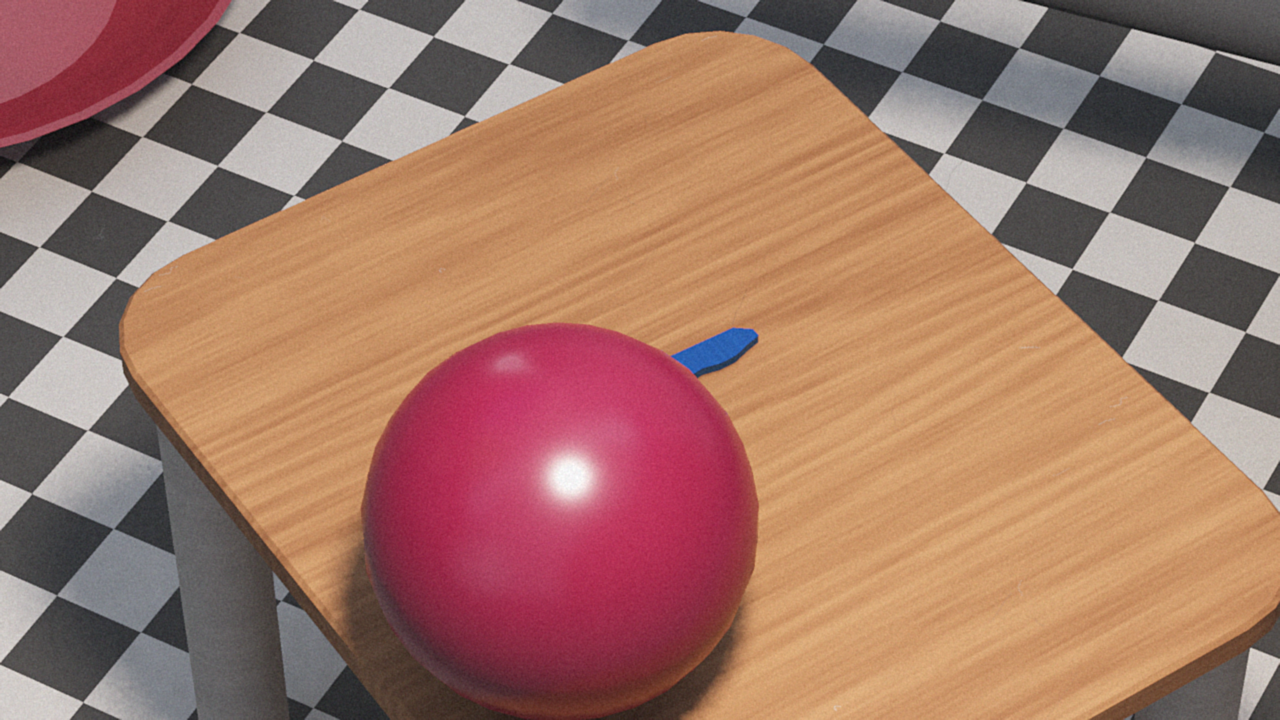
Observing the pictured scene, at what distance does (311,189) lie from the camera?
936 mm

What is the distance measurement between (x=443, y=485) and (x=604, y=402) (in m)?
0.029

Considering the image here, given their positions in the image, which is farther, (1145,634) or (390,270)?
(390,270)

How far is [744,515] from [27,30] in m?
0.411

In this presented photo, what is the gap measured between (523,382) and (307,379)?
0.334 feet

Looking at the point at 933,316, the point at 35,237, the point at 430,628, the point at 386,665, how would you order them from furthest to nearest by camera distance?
the point at 35,237 → the point at 933,316 → the point at 386,665 → the point at 430,628

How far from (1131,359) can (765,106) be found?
0.580 feet

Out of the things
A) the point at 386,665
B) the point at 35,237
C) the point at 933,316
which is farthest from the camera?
the point at 35,237

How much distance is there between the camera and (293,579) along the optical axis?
2.190 feet

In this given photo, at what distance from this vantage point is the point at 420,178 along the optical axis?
2.419 feet

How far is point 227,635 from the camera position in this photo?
2.496 feet

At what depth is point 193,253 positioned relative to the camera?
28.47 inches

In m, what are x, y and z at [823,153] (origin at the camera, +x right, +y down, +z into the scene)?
(0.036, -0.041, 0.742)

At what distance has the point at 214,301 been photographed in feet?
2.342

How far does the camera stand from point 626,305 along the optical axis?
2.338 ft

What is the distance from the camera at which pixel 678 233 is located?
28.59 inches

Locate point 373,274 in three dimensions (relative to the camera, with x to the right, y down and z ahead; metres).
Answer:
(-0.051, -0.016, 0.719)

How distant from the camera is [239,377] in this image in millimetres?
700

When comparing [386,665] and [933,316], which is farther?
[933,316]

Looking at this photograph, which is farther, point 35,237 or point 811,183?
point 35,237

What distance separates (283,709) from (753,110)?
0.530ft

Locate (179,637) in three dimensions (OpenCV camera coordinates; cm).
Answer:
(-10.2, 6.2, 83.6)

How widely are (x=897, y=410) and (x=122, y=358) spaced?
146 mm
